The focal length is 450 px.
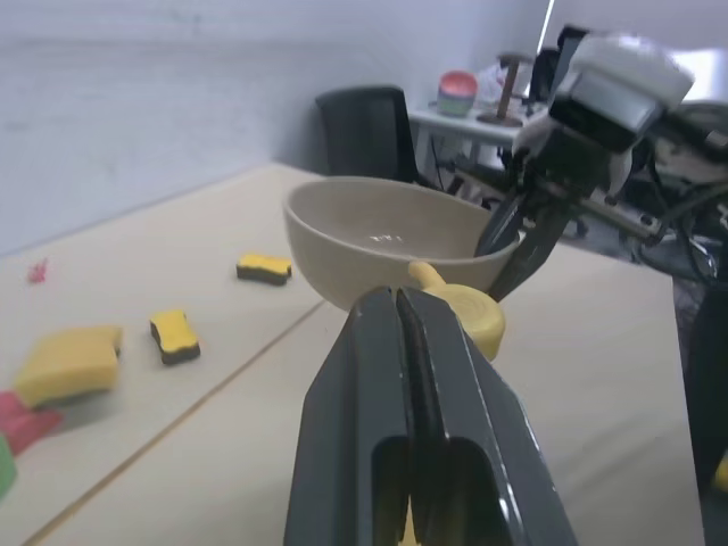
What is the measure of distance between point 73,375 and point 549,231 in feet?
1.096

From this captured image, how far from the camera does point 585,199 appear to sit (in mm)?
240

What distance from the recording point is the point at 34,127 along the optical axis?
548 millimetres

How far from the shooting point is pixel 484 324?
0.381ft

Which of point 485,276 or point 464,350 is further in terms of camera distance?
point 485,276

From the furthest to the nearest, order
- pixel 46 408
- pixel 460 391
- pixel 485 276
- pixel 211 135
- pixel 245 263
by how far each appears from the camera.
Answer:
1. pixel 211 135
2. pixel 245 263
3. pixel 46 408
4. pixel 485 276
5. pixel 460 391

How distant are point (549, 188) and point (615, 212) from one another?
0.039 metres

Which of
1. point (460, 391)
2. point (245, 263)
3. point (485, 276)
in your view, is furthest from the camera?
point (245, 263)

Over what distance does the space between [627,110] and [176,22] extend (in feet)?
2.365

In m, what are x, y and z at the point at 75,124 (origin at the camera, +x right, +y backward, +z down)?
(-0.385, -0.590, -0.201)

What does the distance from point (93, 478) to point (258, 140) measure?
0.696 metres

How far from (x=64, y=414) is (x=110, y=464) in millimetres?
66

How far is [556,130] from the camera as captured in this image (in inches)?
8.96

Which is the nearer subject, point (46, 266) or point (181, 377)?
point (181, 377)

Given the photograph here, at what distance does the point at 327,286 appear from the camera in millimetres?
245

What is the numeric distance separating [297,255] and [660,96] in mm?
188

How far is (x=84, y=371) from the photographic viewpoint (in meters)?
0.322

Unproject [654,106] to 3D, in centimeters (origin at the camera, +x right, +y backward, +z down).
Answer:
(12.5, -19.1, -7.3)

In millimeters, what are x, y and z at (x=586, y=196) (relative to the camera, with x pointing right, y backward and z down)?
(119, -238, -42)

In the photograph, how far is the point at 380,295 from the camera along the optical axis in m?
0.084

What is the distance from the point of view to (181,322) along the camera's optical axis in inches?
16.70

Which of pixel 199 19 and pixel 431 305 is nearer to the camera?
pixel 431 305

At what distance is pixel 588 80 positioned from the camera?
7.82 inches
